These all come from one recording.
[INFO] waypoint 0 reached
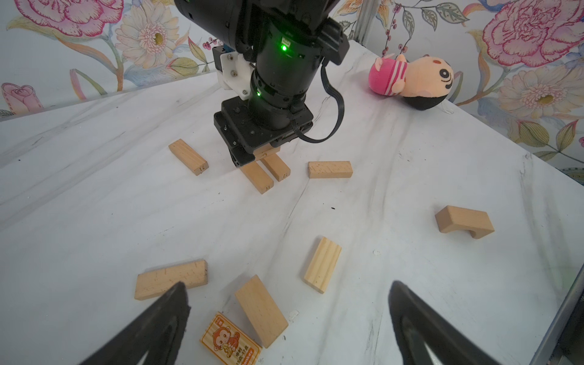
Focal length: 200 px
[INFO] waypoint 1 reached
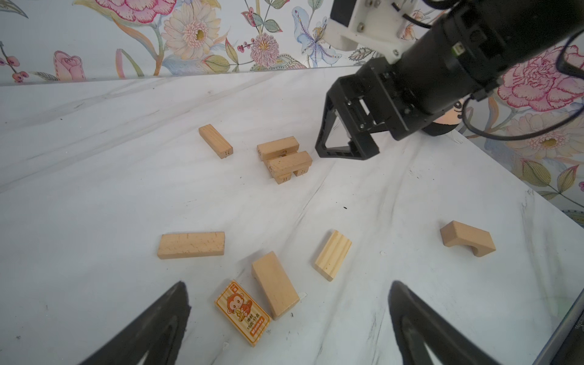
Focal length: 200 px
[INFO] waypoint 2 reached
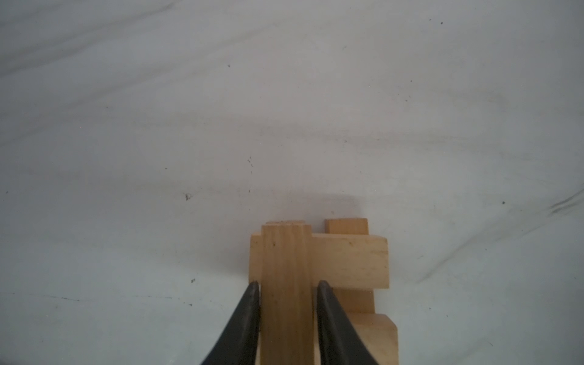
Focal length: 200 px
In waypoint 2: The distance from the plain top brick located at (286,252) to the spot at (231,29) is 16.5 cm.
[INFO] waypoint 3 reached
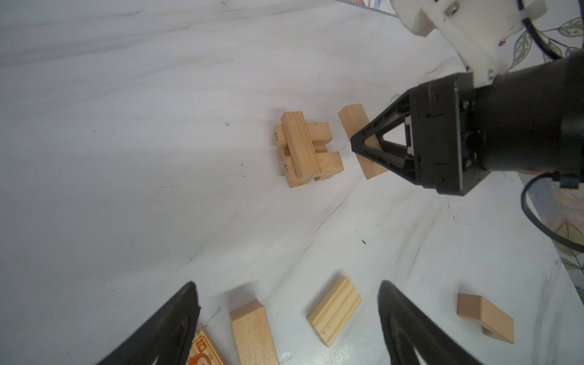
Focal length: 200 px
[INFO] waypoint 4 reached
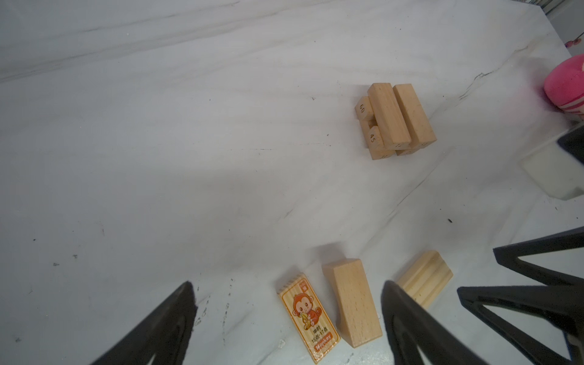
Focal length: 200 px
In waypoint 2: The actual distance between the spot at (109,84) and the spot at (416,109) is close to 23.4 cm.
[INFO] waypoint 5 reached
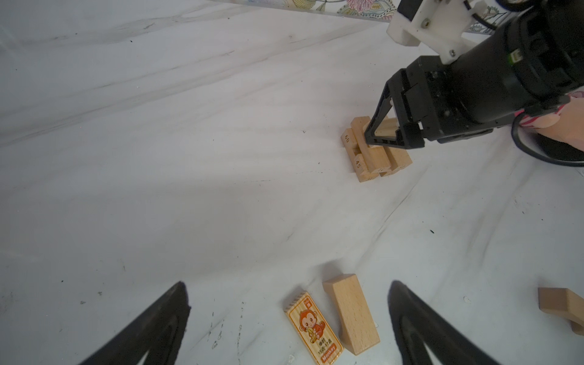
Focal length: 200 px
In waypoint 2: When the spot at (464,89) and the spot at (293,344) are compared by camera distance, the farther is the spot at (464,89).
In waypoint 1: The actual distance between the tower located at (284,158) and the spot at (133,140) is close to 26.5 cm.
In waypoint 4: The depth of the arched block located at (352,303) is 17.7 cm.
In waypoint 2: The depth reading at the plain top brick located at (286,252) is 9.8 cm.
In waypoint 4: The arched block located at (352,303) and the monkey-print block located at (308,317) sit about 4.1 cm from each other.
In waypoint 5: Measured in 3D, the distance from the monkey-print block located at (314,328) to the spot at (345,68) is 38.9 cm.
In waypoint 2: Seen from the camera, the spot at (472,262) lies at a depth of 13.6 cm.
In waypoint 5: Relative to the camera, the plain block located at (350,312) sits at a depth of 20.1 cm.
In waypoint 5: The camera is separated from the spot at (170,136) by 26.4 cm.
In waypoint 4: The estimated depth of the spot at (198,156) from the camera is 22.0 cm.
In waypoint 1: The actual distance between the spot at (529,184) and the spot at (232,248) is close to 73.3 cm.
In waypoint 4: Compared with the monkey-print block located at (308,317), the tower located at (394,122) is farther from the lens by 4.9 cm.
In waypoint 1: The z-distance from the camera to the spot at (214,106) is 45.4 cm.
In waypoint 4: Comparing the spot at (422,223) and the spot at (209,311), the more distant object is the spot at (422,223).
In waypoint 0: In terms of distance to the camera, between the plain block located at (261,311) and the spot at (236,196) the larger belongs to the spot at (236,196).
